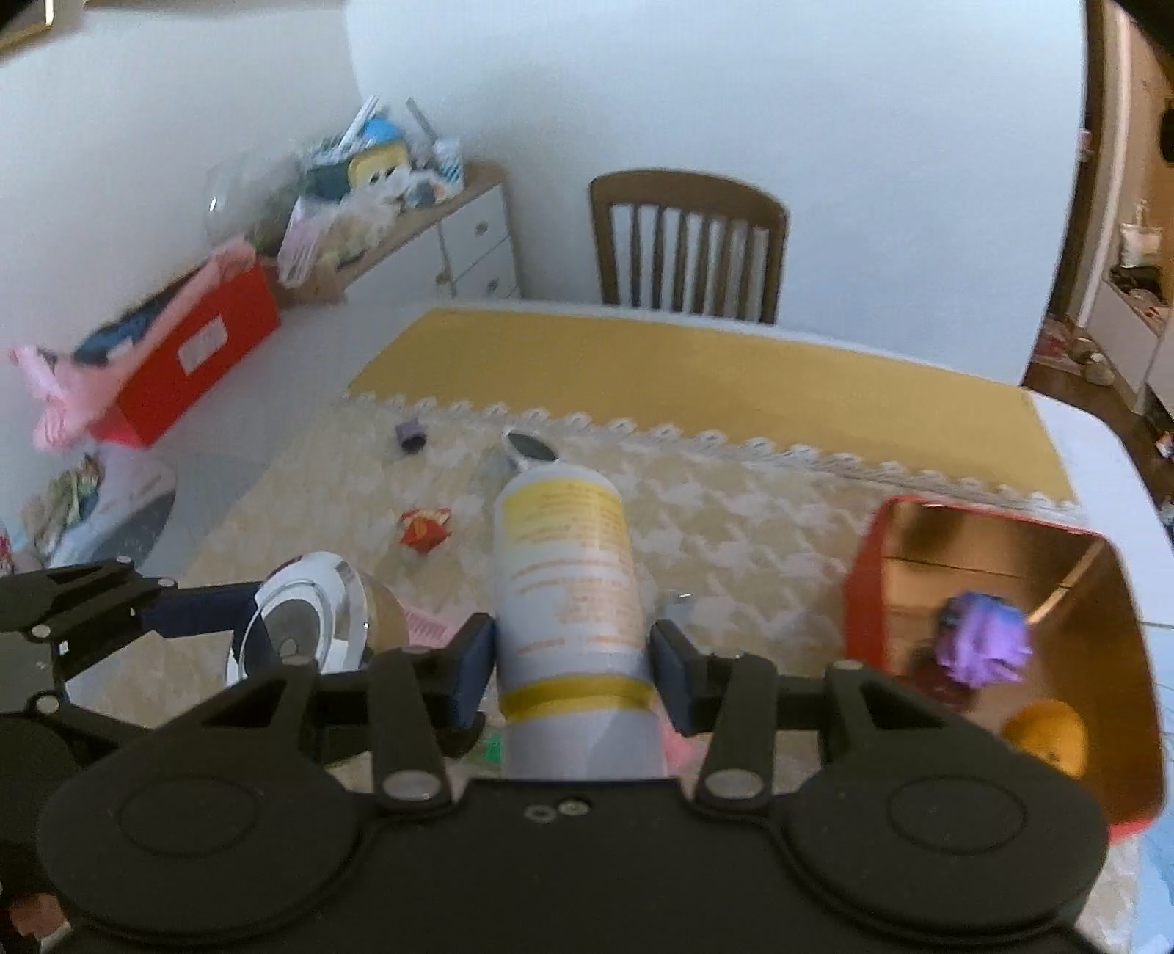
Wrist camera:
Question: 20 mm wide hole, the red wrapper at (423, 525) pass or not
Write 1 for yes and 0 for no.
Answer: 0

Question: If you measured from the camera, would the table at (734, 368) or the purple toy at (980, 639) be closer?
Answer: purple toy

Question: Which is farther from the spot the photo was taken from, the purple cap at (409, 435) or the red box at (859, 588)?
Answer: purple cap

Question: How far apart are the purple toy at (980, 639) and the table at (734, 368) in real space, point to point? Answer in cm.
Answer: 31.3

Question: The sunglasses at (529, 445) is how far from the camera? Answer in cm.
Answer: 38.4

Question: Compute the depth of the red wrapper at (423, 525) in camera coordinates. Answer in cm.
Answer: 33.0

